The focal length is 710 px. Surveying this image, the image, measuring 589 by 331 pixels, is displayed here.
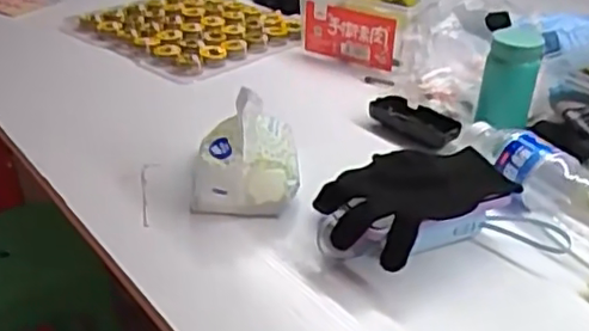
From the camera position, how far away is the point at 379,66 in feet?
3.435

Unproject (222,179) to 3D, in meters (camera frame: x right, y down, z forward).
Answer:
(-0.069, 0.013, 0.666)

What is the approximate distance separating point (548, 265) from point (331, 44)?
53.6 cm

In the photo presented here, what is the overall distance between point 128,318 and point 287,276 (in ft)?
1.827

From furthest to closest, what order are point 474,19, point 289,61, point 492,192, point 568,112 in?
1. point 289,61
2. point 474,19
3. point 568,112
4. point 492,192

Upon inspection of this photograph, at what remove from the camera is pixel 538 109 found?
2.991 ft

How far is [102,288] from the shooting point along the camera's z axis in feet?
3.497

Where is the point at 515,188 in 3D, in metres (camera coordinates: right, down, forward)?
(0.202, 0.021, 0.666)

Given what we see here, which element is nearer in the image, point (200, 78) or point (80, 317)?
point (200, 78)

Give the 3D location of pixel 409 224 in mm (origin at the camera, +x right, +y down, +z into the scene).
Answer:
(97, 50, 611)

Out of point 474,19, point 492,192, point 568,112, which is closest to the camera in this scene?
point 492,192

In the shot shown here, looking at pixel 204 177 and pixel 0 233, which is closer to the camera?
pixel 204 177

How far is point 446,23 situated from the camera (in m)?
0.917

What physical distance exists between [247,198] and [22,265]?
0.582 meters

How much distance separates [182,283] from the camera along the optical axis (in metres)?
0.644

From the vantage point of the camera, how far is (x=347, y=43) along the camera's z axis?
104.5 centimetres

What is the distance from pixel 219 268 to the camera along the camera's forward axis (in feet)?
2.070

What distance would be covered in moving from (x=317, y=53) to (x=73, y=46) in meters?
0.382

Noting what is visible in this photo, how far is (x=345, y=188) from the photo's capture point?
63.7 centimetres

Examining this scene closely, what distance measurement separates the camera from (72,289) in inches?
42.18

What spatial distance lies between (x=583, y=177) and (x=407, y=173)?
0.570ft

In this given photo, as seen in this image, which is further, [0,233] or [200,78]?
[0,233]

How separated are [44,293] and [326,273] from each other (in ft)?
2.065
